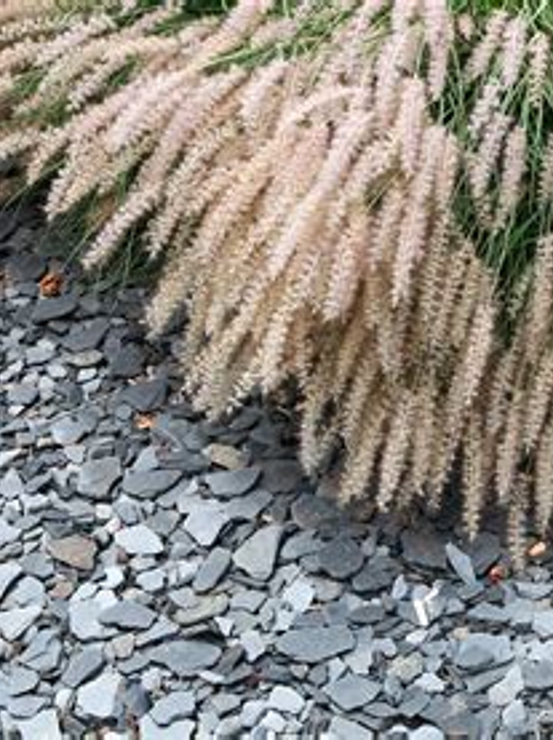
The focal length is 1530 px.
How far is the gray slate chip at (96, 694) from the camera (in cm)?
238.9
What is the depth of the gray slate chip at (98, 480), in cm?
270.7
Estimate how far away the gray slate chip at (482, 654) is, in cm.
244.7
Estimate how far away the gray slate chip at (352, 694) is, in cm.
240.0
